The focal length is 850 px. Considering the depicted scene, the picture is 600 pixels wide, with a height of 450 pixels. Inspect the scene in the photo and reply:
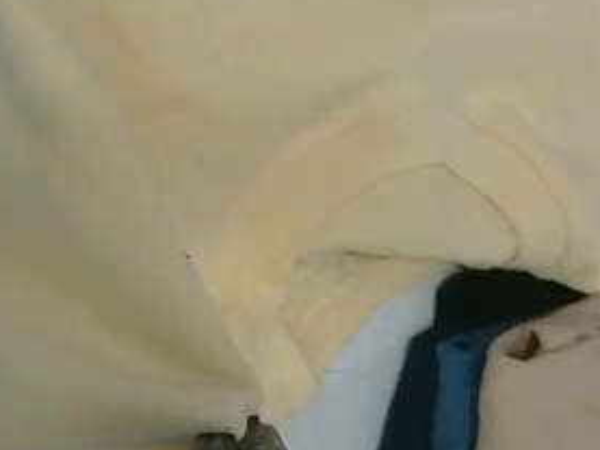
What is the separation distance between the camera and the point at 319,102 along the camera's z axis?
294mm

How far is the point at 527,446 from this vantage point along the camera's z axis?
42.7 centimetres

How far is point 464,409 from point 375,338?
5.9 cm

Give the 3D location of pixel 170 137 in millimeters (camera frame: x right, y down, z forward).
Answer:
(-40, -26, 264)

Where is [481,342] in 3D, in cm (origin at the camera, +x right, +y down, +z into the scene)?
(9.1, 6.0, 42.7)

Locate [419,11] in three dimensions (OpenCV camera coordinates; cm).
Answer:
(4.2, -7.5, 31.8)

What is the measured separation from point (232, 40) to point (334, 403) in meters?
0.21

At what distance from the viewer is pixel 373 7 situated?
12.00 inches

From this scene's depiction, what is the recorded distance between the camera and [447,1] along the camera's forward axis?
326mm

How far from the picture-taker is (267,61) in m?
0.28

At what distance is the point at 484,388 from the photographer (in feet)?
1.35

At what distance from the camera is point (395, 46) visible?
1.024 feet

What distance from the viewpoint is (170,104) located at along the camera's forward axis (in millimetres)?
265

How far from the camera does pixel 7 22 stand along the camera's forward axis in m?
0.19
